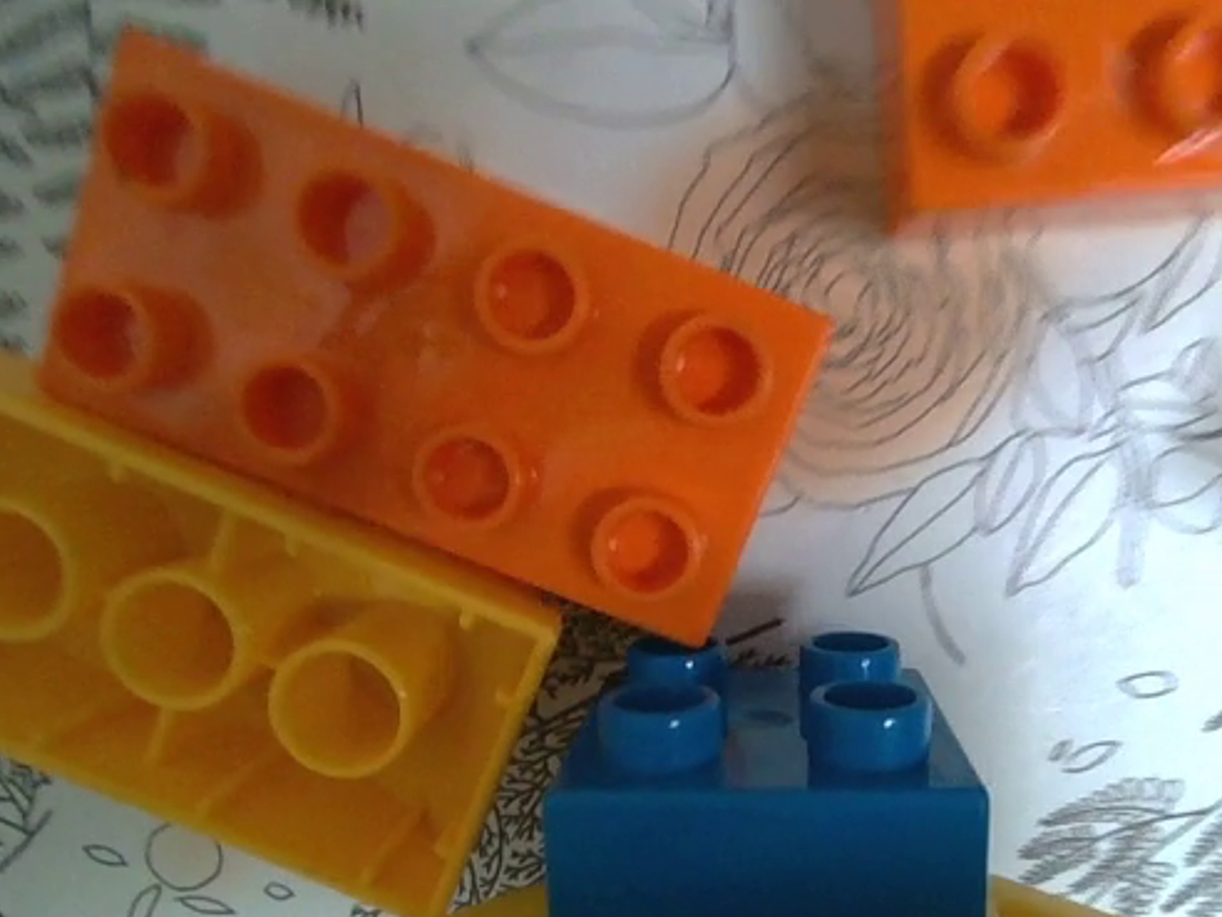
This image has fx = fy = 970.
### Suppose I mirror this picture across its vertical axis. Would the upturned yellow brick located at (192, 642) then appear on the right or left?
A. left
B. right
B. right

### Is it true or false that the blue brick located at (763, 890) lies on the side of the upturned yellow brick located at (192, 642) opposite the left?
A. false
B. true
B. true

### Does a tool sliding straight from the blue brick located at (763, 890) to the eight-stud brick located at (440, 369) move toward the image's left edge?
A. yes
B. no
A. yes

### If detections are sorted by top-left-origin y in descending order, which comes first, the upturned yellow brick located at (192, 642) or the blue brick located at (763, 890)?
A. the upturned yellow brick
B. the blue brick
B. the blue brick

